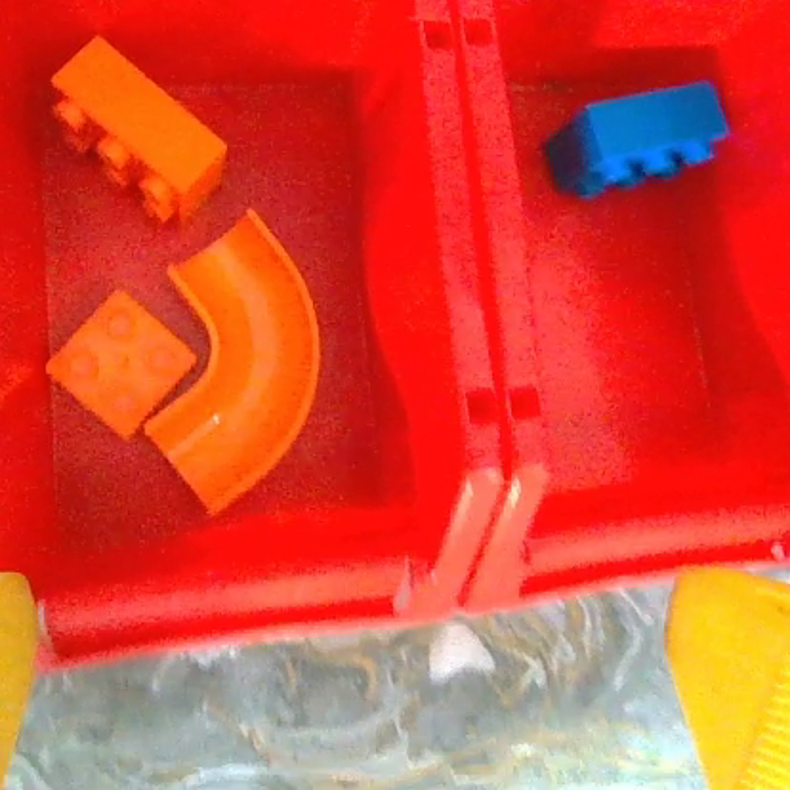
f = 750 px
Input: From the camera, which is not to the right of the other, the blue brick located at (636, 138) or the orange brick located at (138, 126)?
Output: The orange brick.
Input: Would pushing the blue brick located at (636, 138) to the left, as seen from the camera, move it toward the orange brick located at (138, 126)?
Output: Yes.
